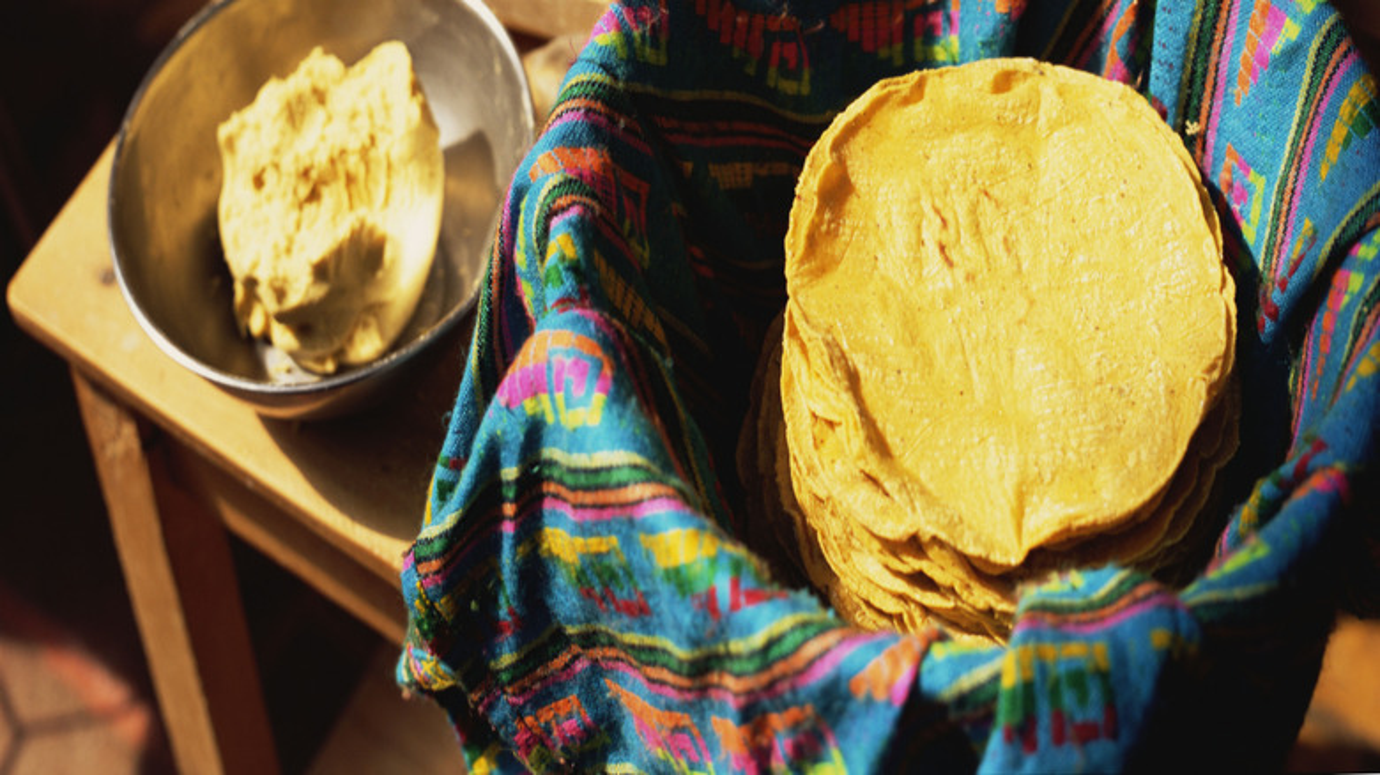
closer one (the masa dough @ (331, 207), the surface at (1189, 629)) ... the surface at (1189, 629)
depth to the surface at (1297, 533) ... 47cm
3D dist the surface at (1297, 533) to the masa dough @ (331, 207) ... 40cm
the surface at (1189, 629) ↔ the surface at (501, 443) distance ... 19cm
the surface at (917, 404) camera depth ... 54cm
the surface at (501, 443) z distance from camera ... 51cm
